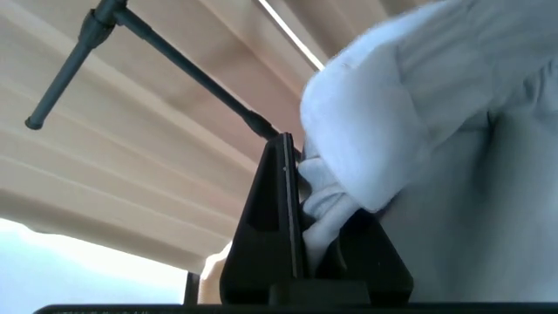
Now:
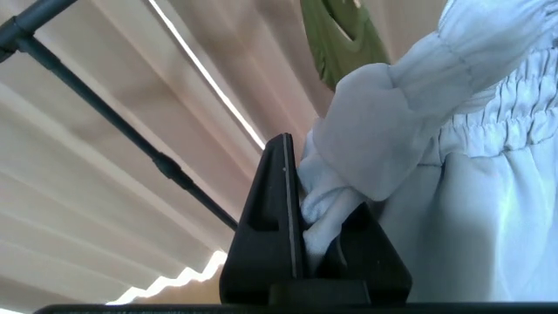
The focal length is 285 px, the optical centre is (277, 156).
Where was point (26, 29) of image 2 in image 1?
[119, 0]
